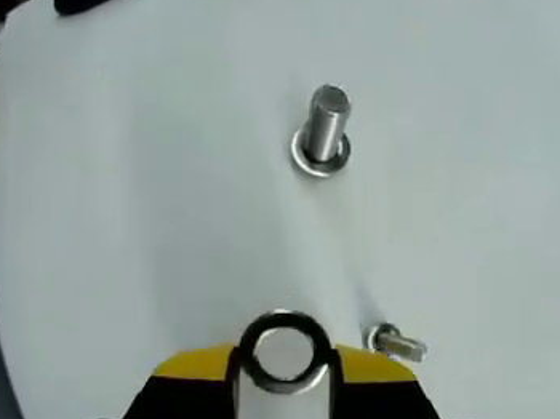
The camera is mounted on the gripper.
<question>Judge whether the small upright bolt near (391, 341) lies more than 10 inches away from the camera.</question>
<answer>no</answer>
<question>Kindly provide the distance between the large upright bolt near (322, 128) and the clamped washer near (284, 320). Round it. Tell me briefly.</question>
<answer>Close to 3 inches.</answer>
<question>which one is more distant the clamped washer near (284, 320) or the surface at (312, 229)
Answer in a sentence.</question>
<answer>I'd go with the surface at (312, 229).</answer>
<question>Compute the depth of the large upright bolt near (322, 128) in camera coordinates. Round it. Answer in a sentence.</question>
<answer>That's 6 inches.</answer>
<question>Of the surface at (248, 27) and the surface at (207, 176), is the latter farther from the camera?</question>
<answer>no</answer>
<question>how far away is the surface at (372, 168) from the camera in this shot
Round it. Answer in a sentence.</question>
<answer>Its depth is about 8 inches.</answer>
<question>How far does the surface at (53, 173) lie from the point of view of this shot? Round it. Tell me briefly.</question>
<answer>8 inches or so.</answer>
